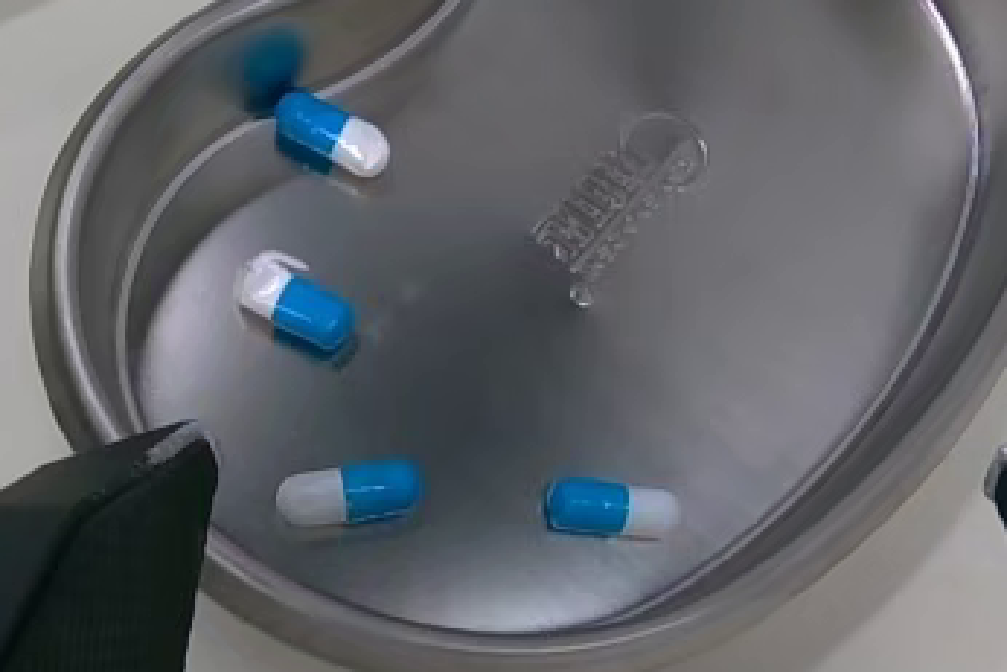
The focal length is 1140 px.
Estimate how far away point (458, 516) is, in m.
0.160
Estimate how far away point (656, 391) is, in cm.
17.4
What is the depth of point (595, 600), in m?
0.159
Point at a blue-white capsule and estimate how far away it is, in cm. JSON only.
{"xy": [577, 501], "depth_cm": 15.9}
